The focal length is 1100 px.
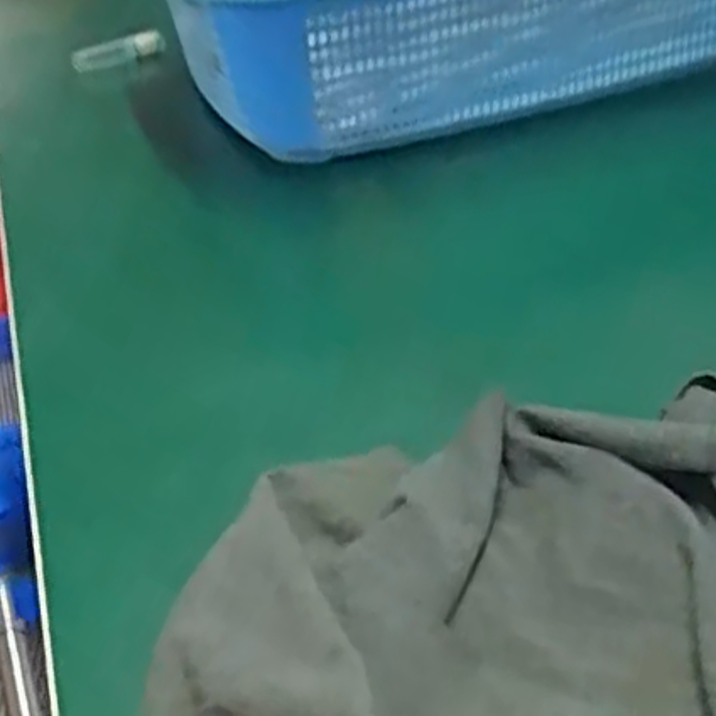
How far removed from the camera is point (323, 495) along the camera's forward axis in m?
0.294

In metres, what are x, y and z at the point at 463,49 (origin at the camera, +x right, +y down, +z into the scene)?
(0.046, -0.133, 0.476)

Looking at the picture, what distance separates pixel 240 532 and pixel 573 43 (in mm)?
304

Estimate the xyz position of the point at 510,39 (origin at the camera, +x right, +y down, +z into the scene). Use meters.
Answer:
(0.067, -0.139, 0.480)

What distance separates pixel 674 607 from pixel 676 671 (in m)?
0.020

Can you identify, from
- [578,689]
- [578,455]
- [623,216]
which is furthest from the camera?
[623,216]

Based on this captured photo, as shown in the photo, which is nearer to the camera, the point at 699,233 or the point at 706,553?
the point at 706,553

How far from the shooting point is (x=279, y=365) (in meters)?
0.639

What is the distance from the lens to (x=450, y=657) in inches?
9.61

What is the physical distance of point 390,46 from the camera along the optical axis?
458 mm

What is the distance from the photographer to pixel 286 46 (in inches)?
18.08

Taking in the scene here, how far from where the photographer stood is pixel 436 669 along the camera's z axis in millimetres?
241

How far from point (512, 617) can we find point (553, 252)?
472 mm

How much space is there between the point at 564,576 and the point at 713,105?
15.11 inches

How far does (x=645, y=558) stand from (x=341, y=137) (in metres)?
0.281

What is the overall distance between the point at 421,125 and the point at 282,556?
0.934 feet

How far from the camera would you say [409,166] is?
53.9 centimetres

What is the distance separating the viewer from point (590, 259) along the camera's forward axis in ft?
2.291

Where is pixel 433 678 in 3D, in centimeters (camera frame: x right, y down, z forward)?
(1.6, 7.0, 23.9)

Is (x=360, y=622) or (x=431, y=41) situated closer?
(x=360, y=622)

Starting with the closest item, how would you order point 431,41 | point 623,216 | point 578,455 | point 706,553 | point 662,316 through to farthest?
point 706,553
point 578,455
point 431,41
point 623,216
point 662,316

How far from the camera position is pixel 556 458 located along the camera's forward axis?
297 millimetres

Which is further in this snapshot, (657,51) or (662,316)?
(662,316)
